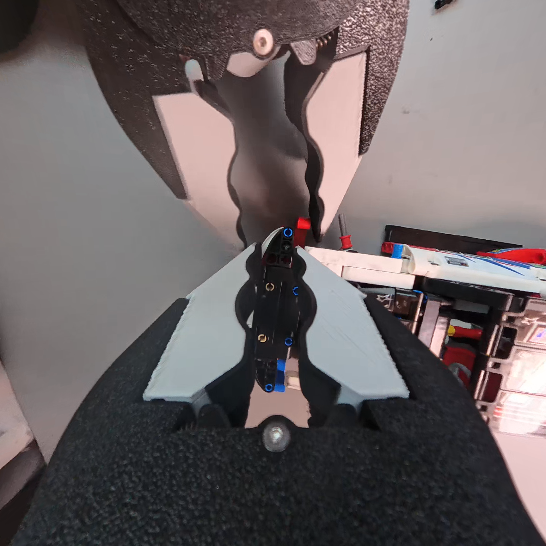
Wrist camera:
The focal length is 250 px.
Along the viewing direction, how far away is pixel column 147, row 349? The depth is 76 mm.
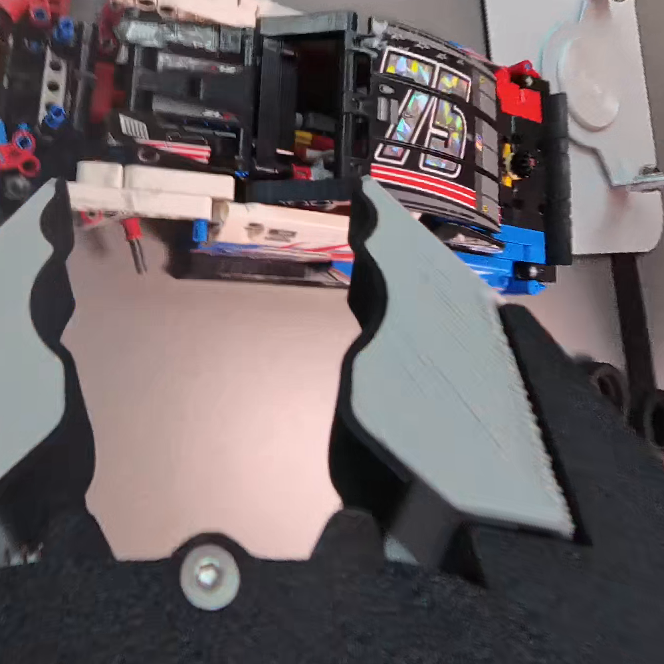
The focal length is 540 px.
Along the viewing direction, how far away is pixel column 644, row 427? The depth is 390 mm.
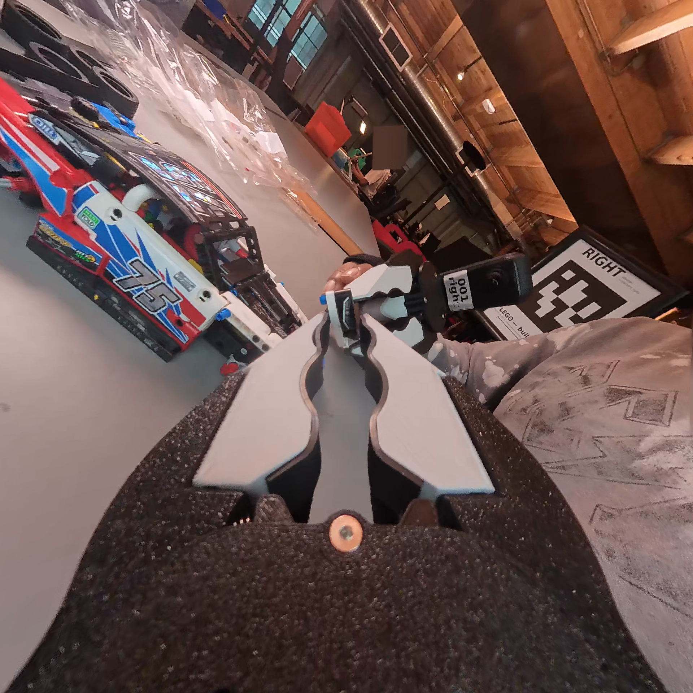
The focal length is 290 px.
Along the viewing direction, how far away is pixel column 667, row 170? The depth is 3238 mm.
